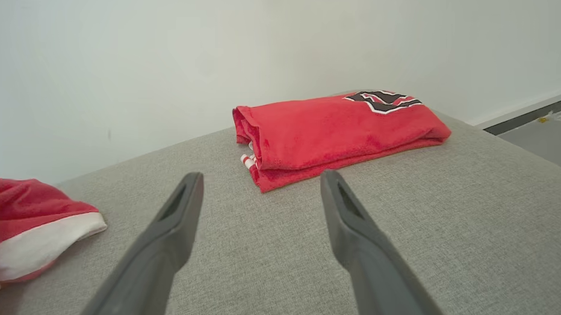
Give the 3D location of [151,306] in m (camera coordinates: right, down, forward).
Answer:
(-0.030, 0.034, 0.065)

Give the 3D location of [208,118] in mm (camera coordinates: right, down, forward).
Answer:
(-152, -81, 620)

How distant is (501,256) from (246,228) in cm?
18.6

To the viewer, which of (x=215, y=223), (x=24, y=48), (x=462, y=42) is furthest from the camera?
(x=462, y=42)

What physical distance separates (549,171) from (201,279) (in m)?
0.314

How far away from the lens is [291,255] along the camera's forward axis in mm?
221

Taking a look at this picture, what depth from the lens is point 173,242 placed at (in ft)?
0.266

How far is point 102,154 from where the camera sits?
0.588 m

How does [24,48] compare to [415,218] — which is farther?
[24,48]

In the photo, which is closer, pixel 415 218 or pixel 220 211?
pixel 415 218

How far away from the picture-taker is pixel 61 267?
0.245 meters

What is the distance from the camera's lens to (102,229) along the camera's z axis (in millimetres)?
277

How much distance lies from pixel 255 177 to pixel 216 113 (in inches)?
14.07

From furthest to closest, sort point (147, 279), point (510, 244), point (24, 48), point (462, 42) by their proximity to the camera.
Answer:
point (462, 42) > point (24, 48) > point (510, 244) > point (147, 279)

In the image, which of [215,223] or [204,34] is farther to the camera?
[204,34]

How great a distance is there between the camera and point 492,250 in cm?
20.0

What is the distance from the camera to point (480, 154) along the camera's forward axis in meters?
0.294

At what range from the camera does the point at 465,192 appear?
25.1cm

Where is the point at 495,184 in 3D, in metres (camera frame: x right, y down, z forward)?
(0.185, 0.023, 0.254)

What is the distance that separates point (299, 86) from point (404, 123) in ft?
1.174

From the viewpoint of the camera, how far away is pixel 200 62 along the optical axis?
0.573 m

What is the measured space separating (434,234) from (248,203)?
0.157 meters

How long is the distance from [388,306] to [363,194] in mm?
207
